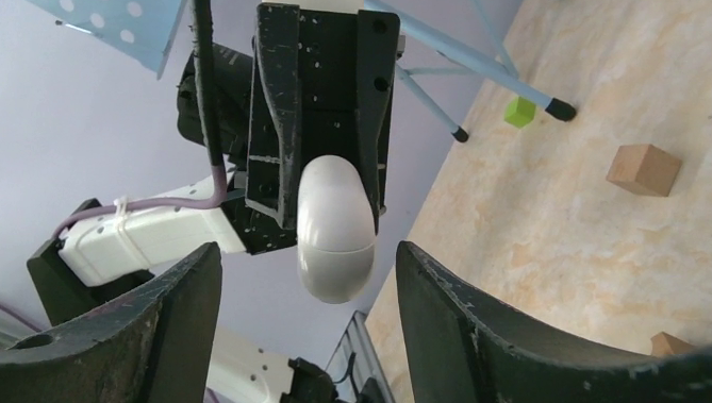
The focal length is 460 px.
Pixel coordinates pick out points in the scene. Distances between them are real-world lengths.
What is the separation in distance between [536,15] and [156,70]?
0.56m

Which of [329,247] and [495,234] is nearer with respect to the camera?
[329,247]

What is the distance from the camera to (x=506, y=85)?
51.6 cm

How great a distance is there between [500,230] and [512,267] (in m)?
0.06

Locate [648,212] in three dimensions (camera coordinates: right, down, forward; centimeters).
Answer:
(21.9, 0.8, 36.1)

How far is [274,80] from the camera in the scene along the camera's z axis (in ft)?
0.66

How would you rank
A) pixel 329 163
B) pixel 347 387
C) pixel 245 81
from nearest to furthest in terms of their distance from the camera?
pixel 329 163 → pixel 245 81 → pixel 347 387

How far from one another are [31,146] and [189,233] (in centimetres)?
56.2

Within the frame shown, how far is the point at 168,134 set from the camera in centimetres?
76.2

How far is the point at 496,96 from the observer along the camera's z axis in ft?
2.32

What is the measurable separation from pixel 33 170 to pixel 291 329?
1.760 feet

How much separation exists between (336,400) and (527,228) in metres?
0.31

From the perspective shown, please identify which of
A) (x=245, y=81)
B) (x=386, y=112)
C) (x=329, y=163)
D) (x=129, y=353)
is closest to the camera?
(x=129, y=353)

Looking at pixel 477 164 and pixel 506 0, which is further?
pixel 506 0

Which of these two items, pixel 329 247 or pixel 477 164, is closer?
pixel 329 247

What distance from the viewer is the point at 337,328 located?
88.8 cm

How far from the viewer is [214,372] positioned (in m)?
0.50

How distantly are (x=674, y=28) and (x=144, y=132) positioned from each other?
724mm

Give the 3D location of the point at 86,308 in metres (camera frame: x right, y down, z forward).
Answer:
(-0.252, 0.101, 0.414)

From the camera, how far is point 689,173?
342mm

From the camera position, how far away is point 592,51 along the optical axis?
1.702ft

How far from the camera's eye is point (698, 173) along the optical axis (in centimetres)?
33.5

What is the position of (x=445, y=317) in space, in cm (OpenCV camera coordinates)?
(1.8, 2.4, 9.6)
